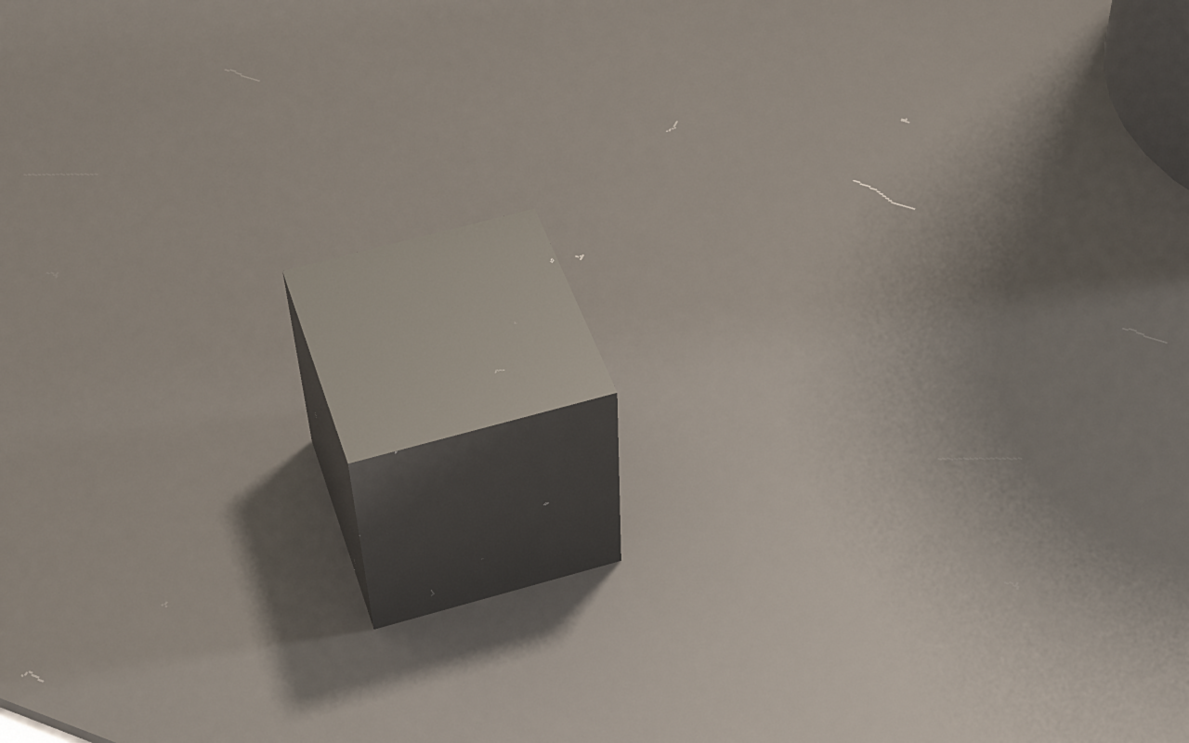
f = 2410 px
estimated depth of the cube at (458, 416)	33 centimeters
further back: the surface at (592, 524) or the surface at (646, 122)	the surface at (646, 122)
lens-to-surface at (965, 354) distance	39 centimeters
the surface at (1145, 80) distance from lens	41 centimeters
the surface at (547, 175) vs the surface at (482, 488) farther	the surface at (547, 175)
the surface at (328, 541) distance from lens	37 centimeters
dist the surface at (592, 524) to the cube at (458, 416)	3 centimeters
